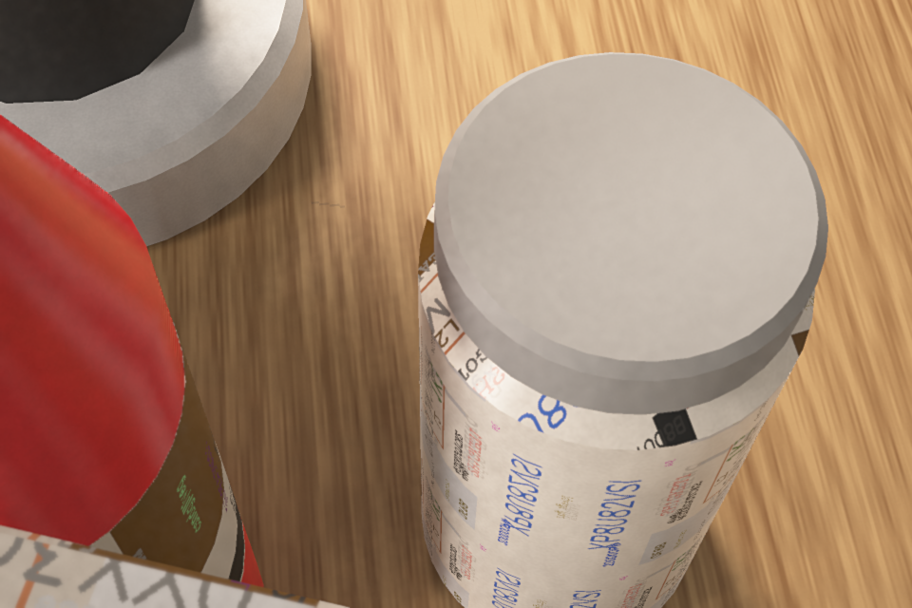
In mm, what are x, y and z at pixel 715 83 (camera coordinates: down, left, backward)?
(-34, -40, -206)

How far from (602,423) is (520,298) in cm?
2.4

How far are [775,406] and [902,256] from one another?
5.9 cm

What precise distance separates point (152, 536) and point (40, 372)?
5.1cm

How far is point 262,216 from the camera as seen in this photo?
35.4 centimetres

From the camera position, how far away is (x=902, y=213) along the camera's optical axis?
0.358 m

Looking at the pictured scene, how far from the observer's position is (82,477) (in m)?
0.173

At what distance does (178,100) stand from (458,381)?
0.154 m

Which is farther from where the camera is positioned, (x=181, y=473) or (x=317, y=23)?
(x=317, y=23)

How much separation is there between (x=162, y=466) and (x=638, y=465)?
7.2 cm

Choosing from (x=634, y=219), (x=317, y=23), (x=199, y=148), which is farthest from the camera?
(x=317, y=23)

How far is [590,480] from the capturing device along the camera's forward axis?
208 mm

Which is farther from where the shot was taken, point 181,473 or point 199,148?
point 199,148

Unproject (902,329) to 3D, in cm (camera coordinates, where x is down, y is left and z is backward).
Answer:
(0.6, -11.4, -34.0)

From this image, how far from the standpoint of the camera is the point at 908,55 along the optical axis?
385mm

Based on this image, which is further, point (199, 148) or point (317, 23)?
point (317, 23)

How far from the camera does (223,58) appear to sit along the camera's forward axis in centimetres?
33.5

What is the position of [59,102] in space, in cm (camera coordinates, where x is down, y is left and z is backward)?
(-5.0, 9.8, -32.7)

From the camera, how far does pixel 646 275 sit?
18.9 cm

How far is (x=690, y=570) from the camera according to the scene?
307 mm

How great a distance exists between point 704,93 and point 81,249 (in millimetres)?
98

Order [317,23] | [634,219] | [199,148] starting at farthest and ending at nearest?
[317,23] → [199,148] → [634,219]

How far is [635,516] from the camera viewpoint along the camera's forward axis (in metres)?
0.222
